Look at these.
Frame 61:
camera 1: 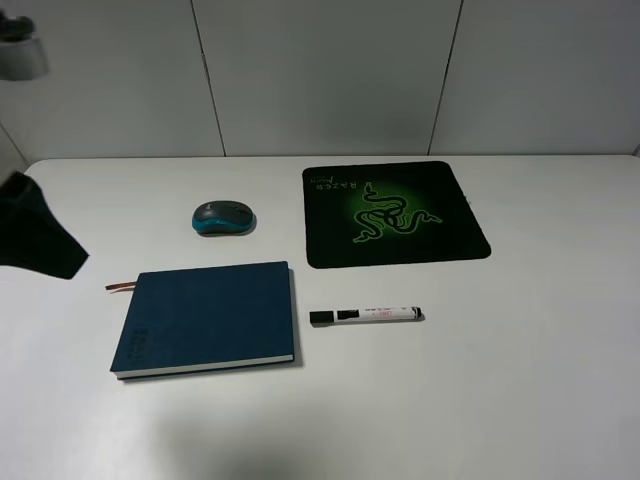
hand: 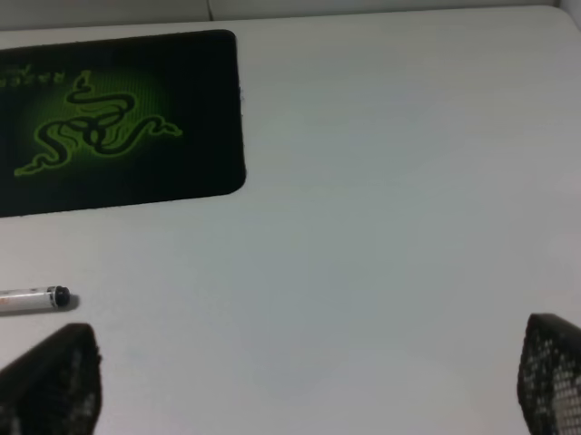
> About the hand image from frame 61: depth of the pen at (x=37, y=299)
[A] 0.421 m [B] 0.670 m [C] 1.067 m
A
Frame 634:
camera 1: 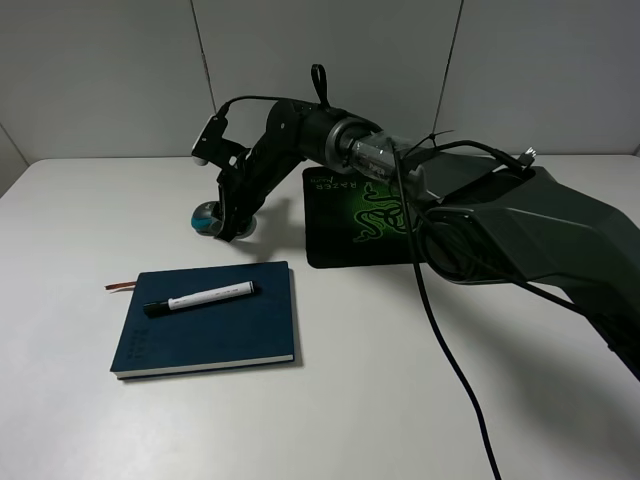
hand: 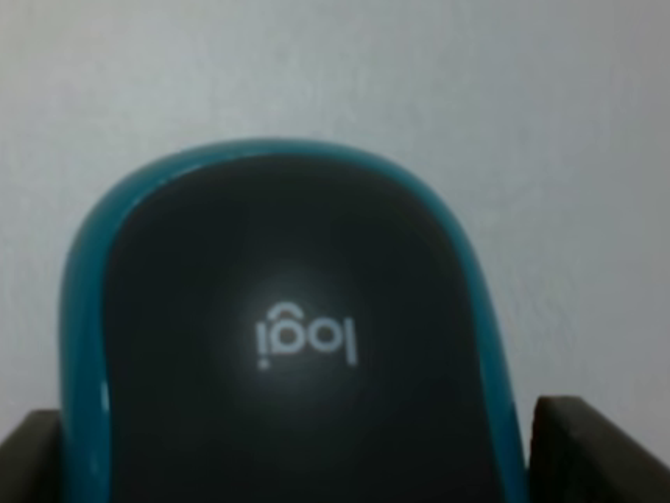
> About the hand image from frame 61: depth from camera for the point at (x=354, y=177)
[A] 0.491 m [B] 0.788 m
A
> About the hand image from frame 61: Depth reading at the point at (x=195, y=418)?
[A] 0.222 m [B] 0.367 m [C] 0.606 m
B
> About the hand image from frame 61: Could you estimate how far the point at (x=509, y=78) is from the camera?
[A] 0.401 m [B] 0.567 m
B
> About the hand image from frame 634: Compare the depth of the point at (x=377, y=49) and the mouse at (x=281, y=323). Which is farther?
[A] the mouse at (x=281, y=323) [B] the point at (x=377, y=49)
B
